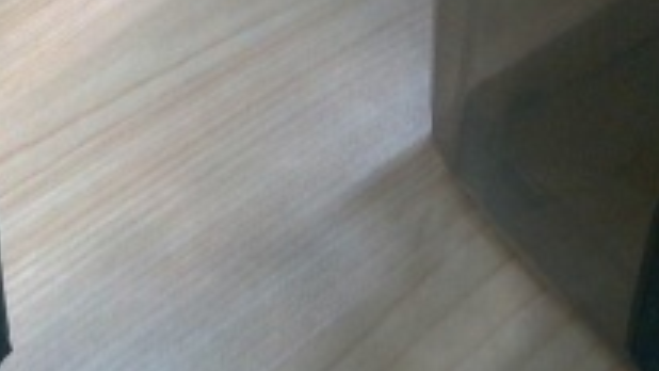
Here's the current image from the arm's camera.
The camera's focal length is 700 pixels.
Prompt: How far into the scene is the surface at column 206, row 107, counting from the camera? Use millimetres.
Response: 179

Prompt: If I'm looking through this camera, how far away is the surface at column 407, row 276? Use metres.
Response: 0.154

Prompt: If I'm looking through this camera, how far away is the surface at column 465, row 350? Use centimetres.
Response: 14.5

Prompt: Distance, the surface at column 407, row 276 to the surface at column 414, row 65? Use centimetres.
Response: 5.9

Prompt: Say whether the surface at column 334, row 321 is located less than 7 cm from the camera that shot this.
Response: No.

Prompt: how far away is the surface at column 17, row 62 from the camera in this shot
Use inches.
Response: 7.5

